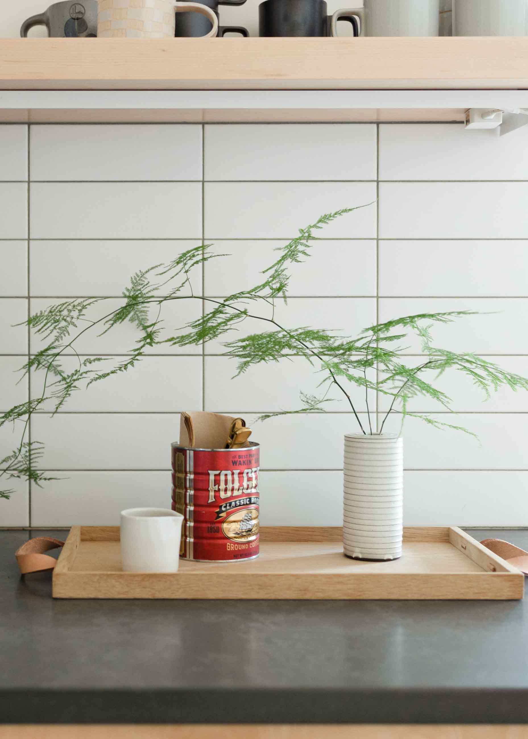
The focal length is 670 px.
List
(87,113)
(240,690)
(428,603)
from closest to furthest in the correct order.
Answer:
(240,690), (428,603), (87,113)

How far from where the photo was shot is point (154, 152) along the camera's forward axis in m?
1.32

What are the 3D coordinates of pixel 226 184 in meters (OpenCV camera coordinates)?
(-0.07, -0.36, 1.32)

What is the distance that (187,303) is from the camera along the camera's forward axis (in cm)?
132

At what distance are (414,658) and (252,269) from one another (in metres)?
0.80

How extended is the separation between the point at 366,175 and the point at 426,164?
121 millimetres

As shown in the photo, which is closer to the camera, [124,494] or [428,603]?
[428,603]

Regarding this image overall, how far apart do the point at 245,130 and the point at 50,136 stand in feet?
1.25

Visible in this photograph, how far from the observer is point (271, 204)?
1.32m

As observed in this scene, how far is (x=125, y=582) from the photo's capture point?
927 millimetres

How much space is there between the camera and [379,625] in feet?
2.76

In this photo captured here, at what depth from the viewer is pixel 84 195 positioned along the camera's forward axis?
132 cm

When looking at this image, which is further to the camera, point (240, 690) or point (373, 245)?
point (373, 245)

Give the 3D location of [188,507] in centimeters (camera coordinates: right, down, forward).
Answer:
(-12, 21, 103)

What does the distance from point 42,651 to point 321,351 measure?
0.65 m

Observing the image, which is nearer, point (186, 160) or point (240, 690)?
point (240, 690)

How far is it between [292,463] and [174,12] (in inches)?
32.2

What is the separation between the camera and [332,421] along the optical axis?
1325 mm

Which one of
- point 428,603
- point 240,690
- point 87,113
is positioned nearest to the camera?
point 240,690

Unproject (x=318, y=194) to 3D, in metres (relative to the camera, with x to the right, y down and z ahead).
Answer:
(0.11, -0.34, 1.32)

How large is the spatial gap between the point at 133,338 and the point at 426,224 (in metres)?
0.62

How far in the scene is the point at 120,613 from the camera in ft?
2.87

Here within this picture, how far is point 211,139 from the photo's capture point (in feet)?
4.32
